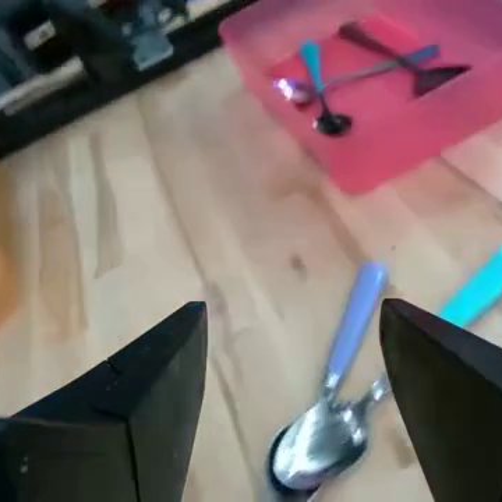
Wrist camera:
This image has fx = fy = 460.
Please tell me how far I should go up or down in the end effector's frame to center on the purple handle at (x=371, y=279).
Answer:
down: 72 mm
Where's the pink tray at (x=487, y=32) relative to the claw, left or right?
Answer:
right
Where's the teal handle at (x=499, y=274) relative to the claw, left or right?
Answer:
right
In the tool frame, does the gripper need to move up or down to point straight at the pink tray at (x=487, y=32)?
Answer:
up
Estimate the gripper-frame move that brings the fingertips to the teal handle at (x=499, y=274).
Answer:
right: 136 mm / down: 58 mm / forward: 166 mm
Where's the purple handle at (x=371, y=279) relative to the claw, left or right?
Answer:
right
